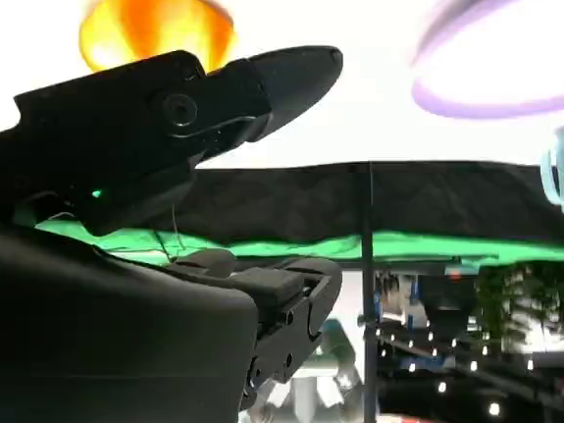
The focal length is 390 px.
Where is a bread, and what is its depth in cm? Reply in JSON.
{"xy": [156, 23], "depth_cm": 22.4}
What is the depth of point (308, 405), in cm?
161.8
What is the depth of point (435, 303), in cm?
338.0
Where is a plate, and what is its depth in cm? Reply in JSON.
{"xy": [501, 78], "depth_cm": 31.6}
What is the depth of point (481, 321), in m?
3.62
